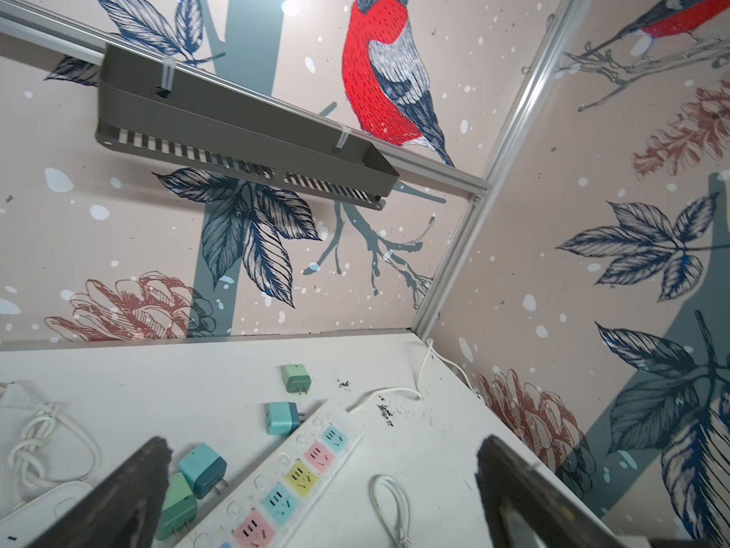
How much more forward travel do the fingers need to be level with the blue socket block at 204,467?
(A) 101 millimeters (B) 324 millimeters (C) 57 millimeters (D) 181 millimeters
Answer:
(D) 181 millimeters
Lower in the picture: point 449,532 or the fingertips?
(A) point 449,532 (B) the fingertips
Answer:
(A) point 449,532
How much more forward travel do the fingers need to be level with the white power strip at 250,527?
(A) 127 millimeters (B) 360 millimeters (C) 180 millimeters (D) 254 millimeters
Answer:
(A) 127 millimeters
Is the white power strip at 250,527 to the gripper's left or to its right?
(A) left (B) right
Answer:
(A) left
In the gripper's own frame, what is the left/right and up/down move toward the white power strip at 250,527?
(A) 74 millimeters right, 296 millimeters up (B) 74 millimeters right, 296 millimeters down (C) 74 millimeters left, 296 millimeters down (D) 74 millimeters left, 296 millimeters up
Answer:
(C) 74 millimeters left, 296 millimeters down
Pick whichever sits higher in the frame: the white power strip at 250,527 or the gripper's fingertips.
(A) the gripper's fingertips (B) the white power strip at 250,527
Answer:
(A) the gripper's fingertips
